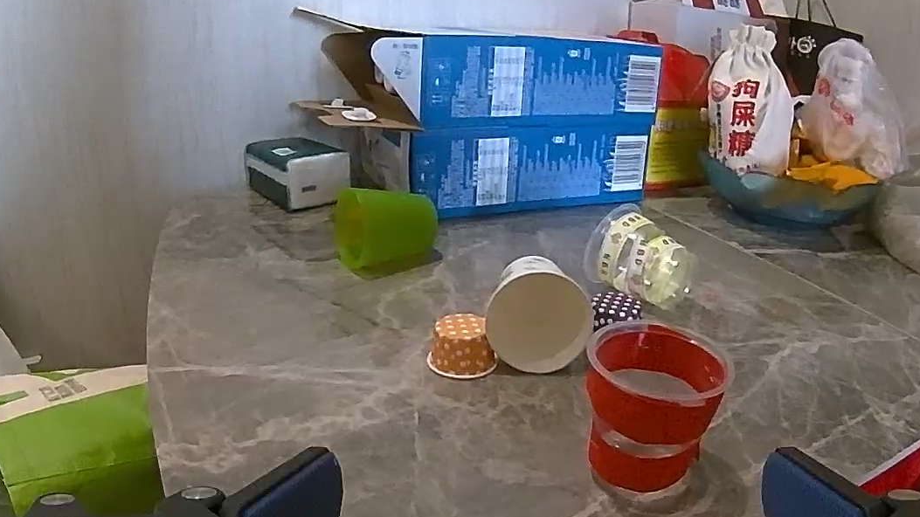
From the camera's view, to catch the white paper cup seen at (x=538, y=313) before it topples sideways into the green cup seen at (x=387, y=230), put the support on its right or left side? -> Left
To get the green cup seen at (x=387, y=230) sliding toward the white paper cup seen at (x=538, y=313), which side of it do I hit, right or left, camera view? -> Left
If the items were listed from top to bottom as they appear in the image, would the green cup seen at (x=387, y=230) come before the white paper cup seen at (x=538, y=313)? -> Yes
